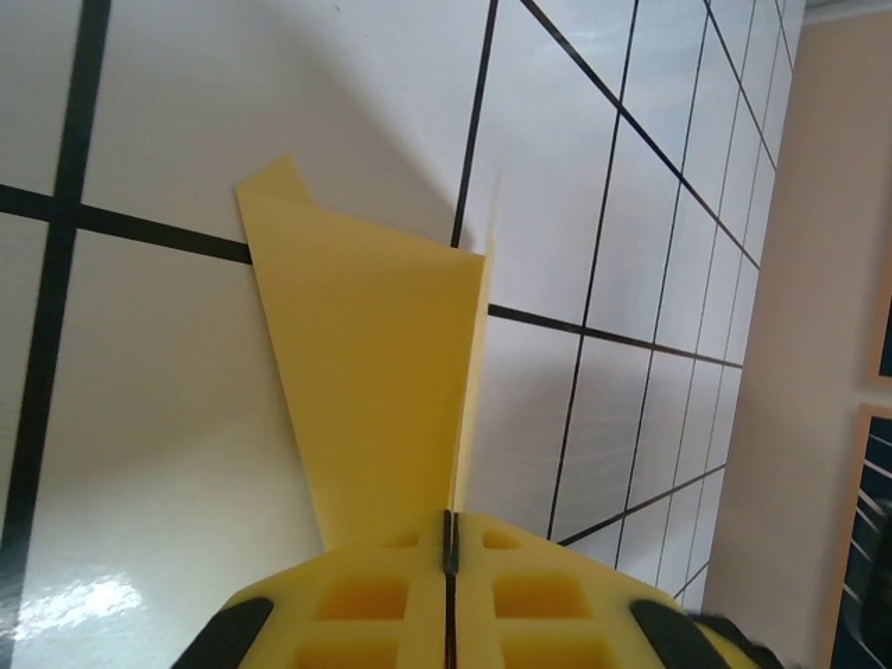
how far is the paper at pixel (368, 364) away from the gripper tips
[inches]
2.3 inches

